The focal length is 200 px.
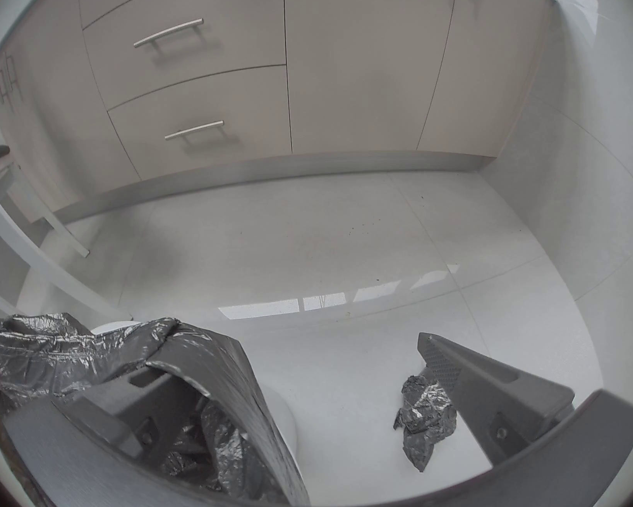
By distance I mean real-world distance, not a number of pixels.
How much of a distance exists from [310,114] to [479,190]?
68.8cm

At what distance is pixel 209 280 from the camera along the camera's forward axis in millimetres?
406

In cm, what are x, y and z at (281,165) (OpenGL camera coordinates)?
(-10.6, 26.2, -56.3)

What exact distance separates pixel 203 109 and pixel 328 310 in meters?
0.511

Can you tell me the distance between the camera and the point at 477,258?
0.442 m

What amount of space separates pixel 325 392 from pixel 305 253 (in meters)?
0.280

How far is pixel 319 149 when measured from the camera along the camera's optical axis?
488mm

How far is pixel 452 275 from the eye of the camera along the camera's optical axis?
16.36 inches

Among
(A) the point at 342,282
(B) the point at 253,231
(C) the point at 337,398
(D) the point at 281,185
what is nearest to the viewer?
(C) the point at 337,398

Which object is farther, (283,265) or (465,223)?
(465,223)

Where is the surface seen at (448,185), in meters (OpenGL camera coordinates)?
(0.477, 0.236, -0.614)

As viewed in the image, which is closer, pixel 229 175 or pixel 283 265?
pixel 283 265

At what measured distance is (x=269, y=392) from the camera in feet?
0.961

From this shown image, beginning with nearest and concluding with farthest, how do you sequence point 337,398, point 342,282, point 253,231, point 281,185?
point 337,398, point 342,282, point 253,231, point 281,185

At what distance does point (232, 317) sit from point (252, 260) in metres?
0.131

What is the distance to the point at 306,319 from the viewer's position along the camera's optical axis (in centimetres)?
36.7

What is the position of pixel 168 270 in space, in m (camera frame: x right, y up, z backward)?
(-0.355, -0.045, -0.416)

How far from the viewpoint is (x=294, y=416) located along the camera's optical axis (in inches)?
10.71

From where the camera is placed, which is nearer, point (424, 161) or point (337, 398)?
point (337, 398)

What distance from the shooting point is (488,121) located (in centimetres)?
43.6

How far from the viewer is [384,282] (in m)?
0.410

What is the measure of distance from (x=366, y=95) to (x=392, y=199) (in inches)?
11.69

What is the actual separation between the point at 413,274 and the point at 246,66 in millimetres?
570
